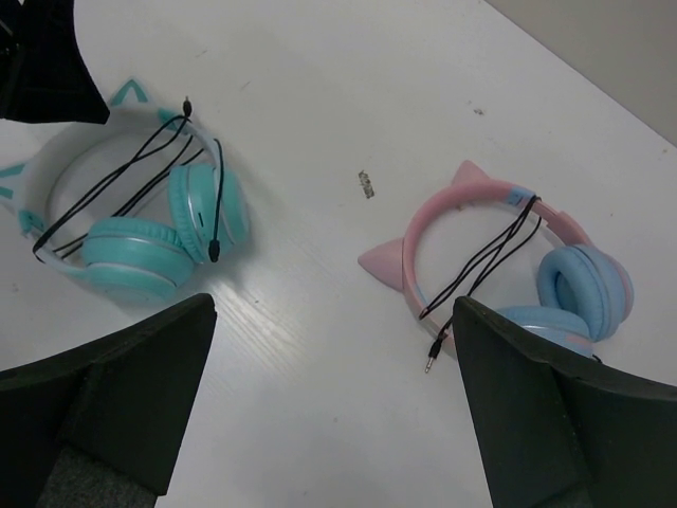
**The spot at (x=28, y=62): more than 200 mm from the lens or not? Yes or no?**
yes

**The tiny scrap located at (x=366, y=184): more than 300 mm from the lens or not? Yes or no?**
yes

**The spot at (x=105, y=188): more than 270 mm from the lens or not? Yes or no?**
yes

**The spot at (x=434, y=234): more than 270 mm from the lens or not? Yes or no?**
yes

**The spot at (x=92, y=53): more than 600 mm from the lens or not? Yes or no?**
no

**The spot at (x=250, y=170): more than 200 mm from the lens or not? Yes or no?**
yes

